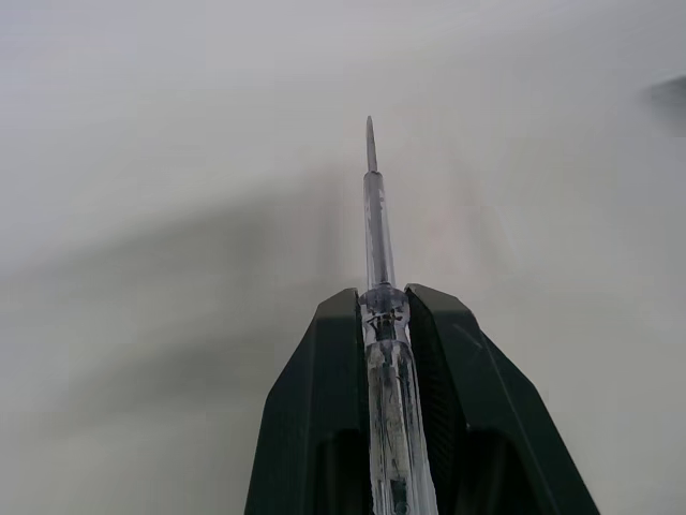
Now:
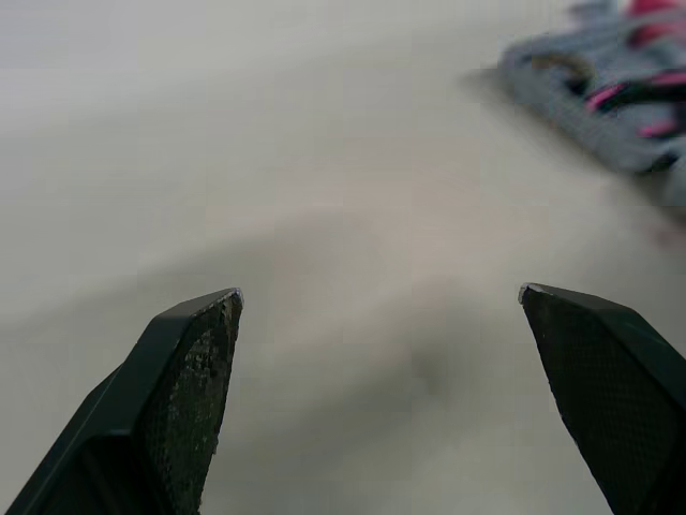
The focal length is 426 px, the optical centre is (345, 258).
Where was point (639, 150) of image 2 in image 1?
out of view
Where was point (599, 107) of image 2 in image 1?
out of view
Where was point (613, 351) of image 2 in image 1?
on the gripper
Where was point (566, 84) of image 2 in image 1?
out of view
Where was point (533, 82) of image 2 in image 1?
out of view
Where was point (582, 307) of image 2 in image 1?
on the gripper
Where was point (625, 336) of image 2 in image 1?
on the gripper
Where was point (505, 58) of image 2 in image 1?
out of view
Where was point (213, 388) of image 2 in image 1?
on the gripper
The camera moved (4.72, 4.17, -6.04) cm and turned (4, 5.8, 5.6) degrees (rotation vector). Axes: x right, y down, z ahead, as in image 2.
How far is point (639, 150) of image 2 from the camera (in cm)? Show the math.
Match in image 1: out of view, so can't triangulate
Estimated depth ~ 22.8 cm
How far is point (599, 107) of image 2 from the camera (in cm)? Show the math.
Match in image 1: out of view, so can't triangulate
Estimated depth ~ 24.7 cm
